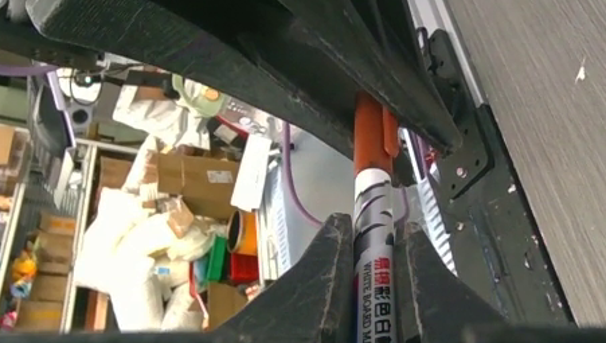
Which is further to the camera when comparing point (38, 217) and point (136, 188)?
point (38, 217)

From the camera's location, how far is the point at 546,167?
47.3 centimetres

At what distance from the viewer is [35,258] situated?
3.779 metres

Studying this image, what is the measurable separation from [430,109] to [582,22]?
1.179 feet

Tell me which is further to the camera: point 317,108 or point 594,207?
point 594,207

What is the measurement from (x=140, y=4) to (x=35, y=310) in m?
3.905

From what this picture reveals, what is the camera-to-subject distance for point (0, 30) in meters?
0.433

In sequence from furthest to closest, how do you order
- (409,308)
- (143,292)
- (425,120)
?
(143,292)
(425,120)
(409,308)

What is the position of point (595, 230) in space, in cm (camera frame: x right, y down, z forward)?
(22.2, 4.5, 41.5)

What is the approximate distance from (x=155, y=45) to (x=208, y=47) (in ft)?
0.046

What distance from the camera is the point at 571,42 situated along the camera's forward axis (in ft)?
1.538

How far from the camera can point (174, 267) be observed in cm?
324.9

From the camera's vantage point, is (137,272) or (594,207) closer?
(594,207)

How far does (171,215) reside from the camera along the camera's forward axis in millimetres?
3145

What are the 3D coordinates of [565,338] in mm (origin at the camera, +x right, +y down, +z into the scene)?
(15, 10, 32)

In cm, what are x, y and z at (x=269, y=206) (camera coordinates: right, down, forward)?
(-5.5, 6.1, 105.2)

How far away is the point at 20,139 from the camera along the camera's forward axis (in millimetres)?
4063

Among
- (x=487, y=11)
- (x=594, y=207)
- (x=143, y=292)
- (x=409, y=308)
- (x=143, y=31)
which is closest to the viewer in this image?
(x=409, y=308)

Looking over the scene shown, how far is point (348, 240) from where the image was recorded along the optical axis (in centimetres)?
12.3

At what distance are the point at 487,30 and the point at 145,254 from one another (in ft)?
9.493

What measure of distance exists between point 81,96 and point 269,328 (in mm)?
872

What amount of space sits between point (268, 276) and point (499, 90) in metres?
0.577

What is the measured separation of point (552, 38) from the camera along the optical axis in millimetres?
491
